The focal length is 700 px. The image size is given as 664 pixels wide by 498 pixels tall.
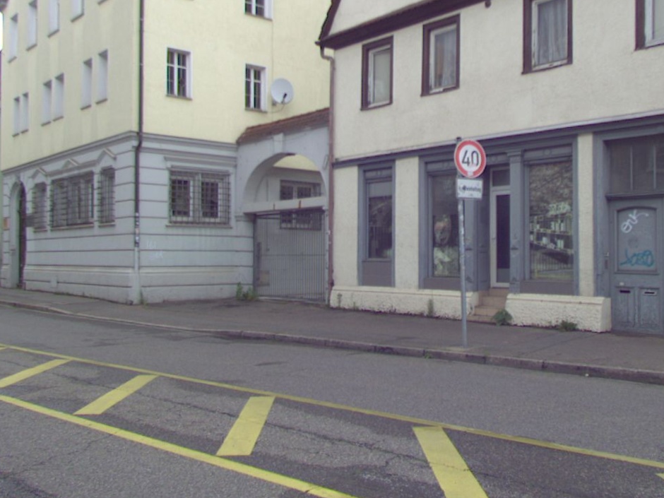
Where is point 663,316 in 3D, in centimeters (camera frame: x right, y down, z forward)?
(556, 110, 1155)

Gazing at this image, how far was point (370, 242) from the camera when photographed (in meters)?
17.0

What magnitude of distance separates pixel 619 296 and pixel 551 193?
2.31 meters

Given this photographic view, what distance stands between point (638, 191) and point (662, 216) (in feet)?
1.96

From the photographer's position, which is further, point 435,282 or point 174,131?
point 174,131

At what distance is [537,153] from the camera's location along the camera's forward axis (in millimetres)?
13274

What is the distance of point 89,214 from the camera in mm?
22198

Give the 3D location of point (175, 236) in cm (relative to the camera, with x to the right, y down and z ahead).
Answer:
(-438, -36, 2005)

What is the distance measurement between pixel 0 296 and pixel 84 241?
4.48 meters

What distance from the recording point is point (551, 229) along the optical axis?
1320cm

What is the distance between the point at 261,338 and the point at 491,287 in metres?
4.98

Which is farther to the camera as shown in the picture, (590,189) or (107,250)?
(107,250)

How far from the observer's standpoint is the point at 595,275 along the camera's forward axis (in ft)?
40.3

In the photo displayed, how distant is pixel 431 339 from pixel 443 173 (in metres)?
4.45

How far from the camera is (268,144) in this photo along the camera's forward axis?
2001cm

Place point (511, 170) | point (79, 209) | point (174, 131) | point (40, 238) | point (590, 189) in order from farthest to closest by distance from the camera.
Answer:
point (40, 238) > point (79, 209) > point (174, 131) > point (511, 170) > point (590, 189)

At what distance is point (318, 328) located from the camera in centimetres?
1391

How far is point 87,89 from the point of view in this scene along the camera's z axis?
21.8 meters

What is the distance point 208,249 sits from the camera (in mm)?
20663

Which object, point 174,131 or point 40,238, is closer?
point 174,131

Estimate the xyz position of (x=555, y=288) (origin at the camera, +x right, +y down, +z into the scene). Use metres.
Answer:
(4.16, 0.72, 12.91)

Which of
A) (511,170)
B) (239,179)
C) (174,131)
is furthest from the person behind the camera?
(239,179)

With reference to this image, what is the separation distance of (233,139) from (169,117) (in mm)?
2044
